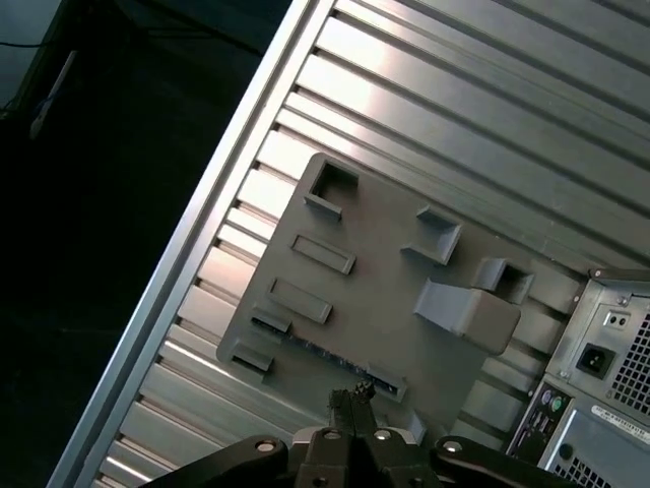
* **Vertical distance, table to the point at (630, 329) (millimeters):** 56
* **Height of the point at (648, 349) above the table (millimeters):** 77
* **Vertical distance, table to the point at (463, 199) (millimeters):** 0
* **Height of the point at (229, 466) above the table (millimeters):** 261
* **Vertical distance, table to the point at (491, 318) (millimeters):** 144
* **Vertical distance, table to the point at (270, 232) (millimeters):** 0
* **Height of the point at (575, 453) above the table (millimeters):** 81
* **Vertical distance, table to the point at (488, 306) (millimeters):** 144
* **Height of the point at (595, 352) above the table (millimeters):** 37
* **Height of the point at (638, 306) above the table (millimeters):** 54
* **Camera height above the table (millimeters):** 364
